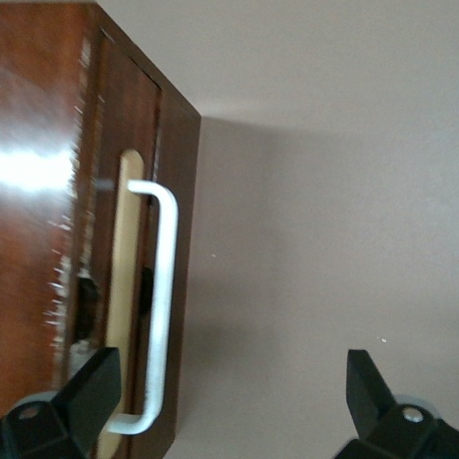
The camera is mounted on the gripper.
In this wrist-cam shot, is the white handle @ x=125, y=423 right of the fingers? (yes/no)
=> No.
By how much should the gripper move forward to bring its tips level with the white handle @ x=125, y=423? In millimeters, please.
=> 78
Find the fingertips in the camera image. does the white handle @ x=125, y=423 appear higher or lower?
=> Lower.
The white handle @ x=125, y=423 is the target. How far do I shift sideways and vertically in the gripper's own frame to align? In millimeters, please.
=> 76 to the left, then 75 down
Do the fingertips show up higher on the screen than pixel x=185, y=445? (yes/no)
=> Yes.
